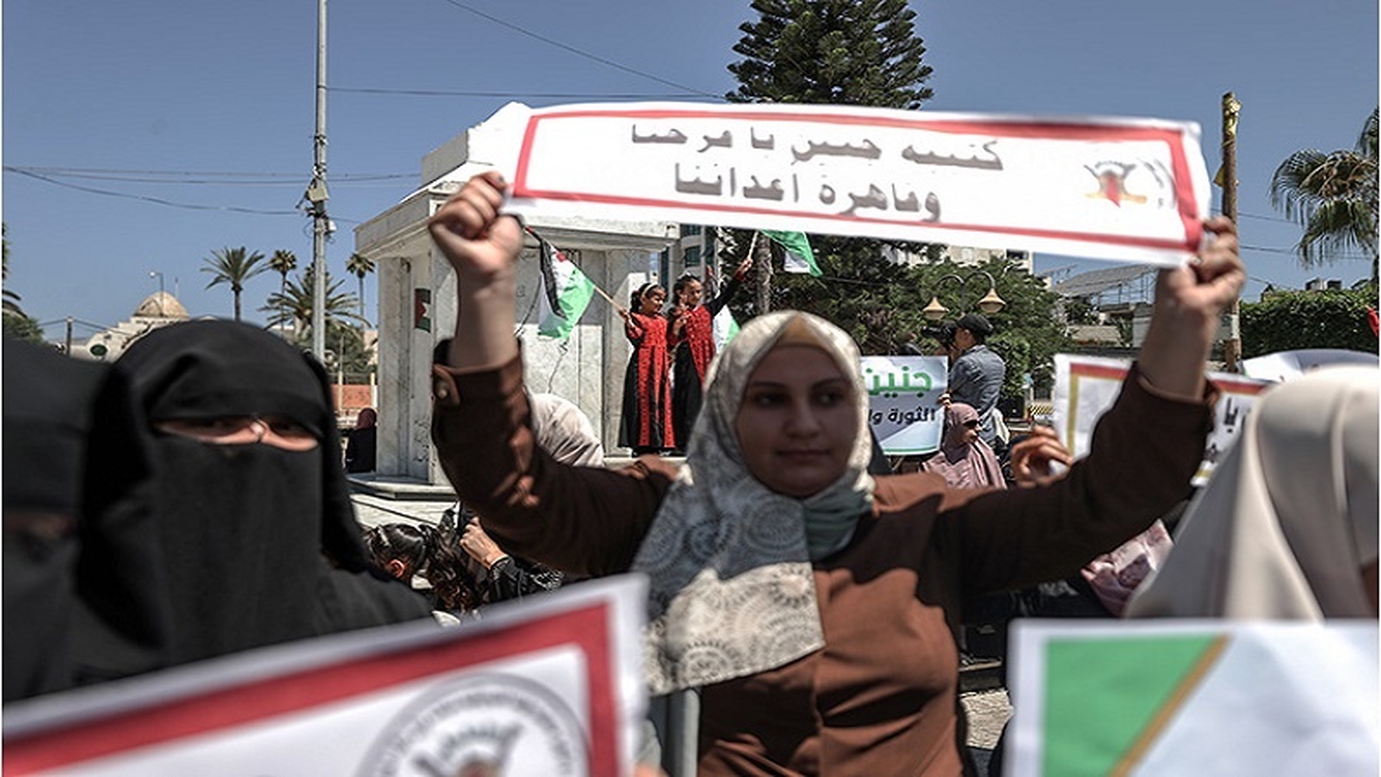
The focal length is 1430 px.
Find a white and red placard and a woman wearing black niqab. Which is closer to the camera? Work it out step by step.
White and red placard: pixel (870, 171), depth ≈ 176.5 cm
Woman wearing black niqab: pixel (251, 494), depth ≈ 153.0 cm
Compare the depths: 153.0 < 176.5
Answer: woman wearing black niqab
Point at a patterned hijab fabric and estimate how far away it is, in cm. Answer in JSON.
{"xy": [744, 530], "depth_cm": 175.6}
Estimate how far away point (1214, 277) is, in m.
1.687
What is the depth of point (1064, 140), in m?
1.772
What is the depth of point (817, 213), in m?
1.739
